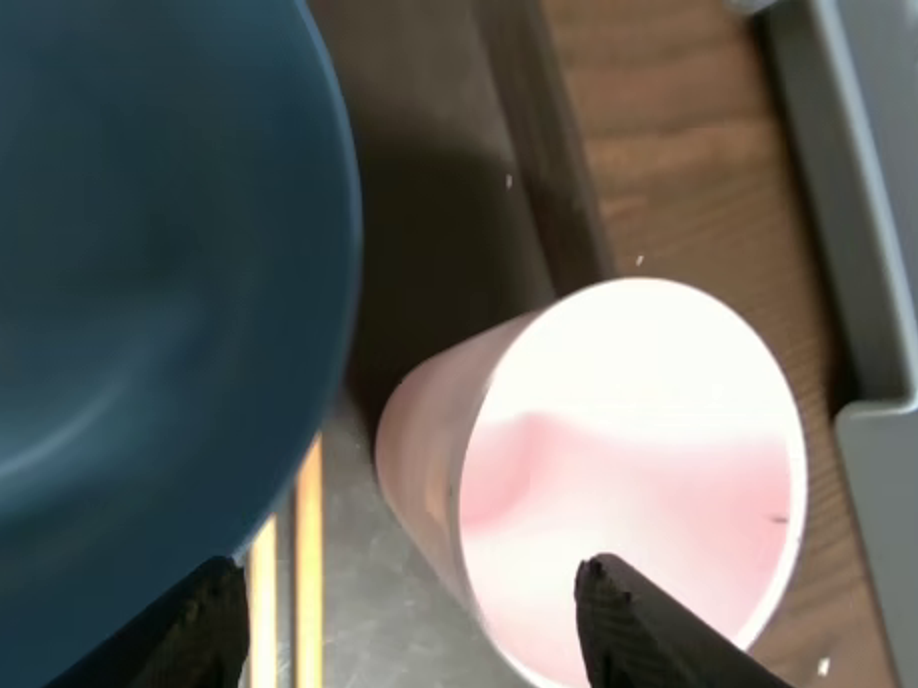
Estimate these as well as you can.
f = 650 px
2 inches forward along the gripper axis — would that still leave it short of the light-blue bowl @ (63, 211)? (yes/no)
yes
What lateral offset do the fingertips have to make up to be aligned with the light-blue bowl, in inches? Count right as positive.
-3.4
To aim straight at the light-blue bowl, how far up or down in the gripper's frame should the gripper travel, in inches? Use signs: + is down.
-1.4
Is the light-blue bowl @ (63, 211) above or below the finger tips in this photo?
above
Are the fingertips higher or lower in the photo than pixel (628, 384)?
lower
